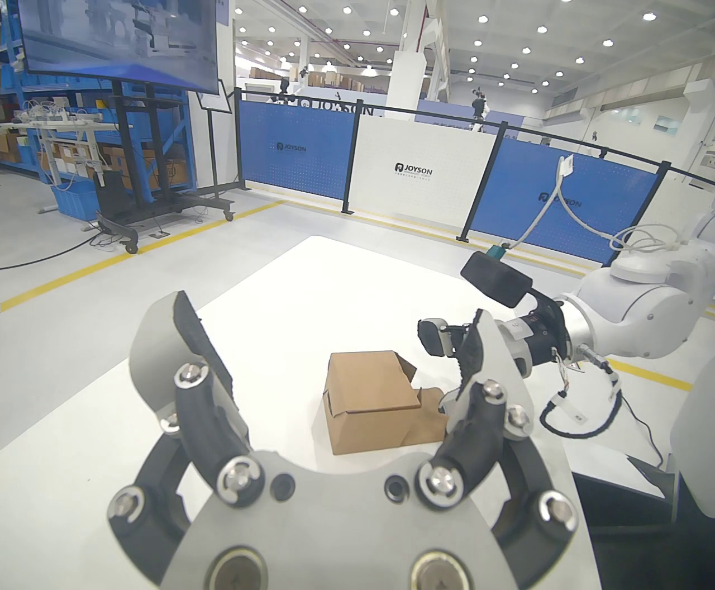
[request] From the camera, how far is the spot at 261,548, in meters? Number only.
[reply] 0.05
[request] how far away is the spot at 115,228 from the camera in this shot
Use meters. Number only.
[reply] 1.81
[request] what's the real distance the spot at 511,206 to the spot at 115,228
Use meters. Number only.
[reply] 3.46
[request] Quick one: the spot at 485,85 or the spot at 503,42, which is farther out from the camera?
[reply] spot at 485,85
